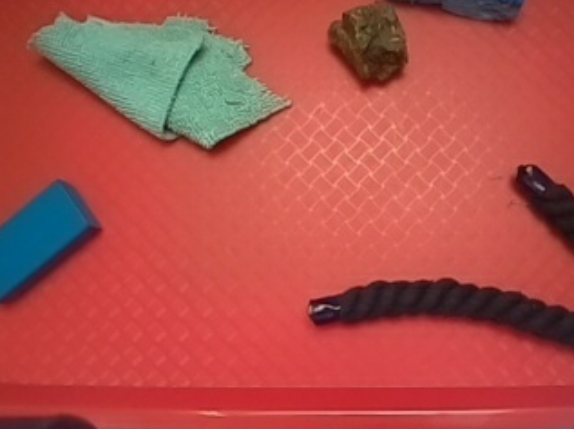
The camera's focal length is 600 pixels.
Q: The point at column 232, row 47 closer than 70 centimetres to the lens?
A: yes
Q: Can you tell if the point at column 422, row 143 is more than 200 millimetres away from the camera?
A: yes
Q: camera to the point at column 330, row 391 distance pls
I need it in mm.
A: 275 millimetres
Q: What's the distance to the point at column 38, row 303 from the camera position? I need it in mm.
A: 295 millimetres
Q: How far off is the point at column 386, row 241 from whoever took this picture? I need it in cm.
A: 28.5 centimetres
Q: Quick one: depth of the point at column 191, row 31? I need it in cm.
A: 30.4 centimetres
